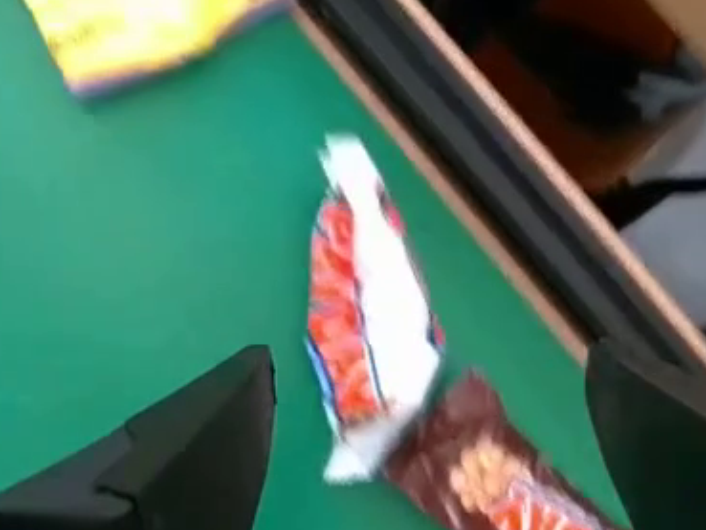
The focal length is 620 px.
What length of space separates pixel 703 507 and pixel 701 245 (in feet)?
3.798

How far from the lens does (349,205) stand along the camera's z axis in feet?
0.591

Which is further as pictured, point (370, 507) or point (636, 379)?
point (370, 507)

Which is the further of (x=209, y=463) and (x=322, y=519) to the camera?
(x=322, y=519)

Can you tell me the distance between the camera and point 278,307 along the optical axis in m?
0.192

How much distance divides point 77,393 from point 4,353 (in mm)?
24

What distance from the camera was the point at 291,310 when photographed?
0.193m

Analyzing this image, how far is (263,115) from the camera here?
0.672 feet

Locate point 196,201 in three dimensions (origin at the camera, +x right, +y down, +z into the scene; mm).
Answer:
(-49, -20, 195)

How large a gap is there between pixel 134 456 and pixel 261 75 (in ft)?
0.539

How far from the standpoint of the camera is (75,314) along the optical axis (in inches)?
7.19

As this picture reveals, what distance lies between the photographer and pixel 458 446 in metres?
0.170

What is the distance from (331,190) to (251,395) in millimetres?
104

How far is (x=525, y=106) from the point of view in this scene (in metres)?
0.782

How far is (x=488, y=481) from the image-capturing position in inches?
6.60

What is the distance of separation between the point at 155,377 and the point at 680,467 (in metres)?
0.145

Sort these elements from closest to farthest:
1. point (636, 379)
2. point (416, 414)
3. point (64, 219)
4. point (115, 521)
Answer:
point (115, 521) < point (636, 379) < point (416, 414) < point (64, 219)

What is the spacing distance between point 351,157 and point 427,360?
63 millimetres

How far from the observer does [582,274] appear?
19.7cm

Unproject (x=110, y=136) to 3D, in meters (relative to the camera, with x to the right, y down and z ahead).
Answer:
(-0.076, -0.040, 0.196)

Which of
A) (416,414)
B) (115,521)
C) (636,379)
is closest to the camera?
(115,521)

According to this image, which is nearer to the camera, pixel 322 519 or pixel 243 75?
pixel 322 519

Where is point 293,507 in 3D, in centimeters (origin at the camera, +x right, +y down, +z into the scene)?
(-1.7, 7.1, 18.0)
